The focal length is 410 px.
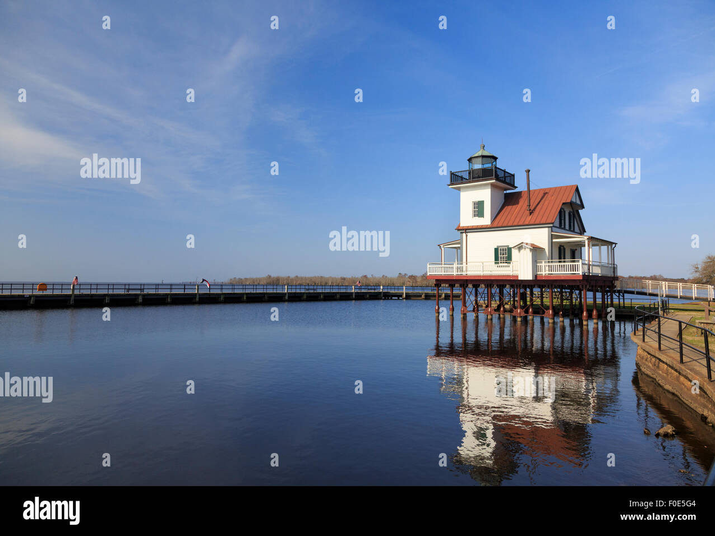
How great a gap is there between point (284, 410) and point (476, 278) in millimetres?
25232

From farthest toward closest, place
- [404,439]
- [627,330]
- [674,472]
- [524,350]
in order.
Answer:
[627,330], [524,350], [404,439], [674,472]

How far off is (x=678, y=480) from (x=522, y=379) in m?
7.27

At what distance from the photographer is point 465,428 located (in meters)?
9.27

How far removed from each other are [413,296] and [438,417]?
231 feet

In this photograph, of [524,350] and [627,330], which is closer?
[524,350]

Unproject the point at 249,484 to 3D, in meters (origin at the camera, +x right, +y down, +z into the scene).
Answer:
(-1.79, 3.57, 6.80)

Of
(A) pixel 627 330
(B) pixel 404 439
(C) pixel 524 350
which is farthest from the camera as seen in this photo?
(A) pixel 627 330

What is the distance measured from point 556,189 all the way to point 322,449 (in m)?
33.1

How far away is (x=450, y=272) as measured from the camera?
112 feet

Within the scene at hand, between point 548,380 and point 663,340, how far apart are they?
548 cm

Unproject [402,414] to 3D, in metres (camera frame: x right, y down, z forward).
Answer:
(1.15, 3.70, 10.39)

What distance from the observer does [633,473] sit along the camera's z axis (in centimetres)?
696

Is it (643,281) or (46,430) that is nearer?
(46,430)

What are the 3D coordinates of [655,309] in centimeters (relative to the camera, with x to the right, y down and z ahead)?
(2408, 332, 3303)

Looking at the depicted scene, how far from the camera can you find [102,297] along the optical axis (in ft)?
157

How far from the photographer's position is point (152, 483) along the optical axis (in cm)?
684

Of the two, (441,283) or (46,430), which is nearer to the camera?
(46,430)

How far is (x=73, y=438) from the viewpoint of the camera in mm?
8860

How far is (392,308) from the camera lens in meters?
54.2

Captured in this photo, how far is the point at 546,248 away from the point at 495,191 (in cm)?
696

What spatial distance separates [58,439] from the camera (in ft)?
28.8

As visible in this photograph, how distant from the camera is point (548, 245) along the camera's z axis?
103 ft
